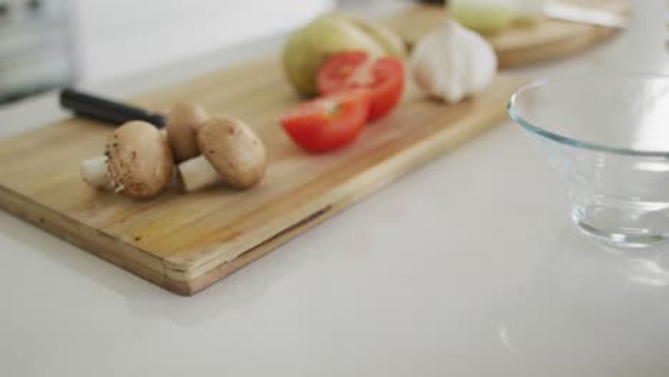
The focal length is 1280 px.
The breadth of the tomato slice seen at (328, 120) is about 0.035 meters.
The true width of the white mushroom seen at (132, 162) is 0.045 meters.
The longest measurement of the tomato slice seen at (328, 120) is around 0.056 meters.
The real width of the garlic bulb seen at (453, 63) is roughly 0.061 meters.
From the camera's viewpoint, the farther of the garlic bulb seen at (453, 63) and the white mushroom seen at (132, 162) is the garlic bulb.
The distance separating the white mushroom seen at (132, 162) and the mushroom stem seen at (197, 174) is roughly 0.044 meters.
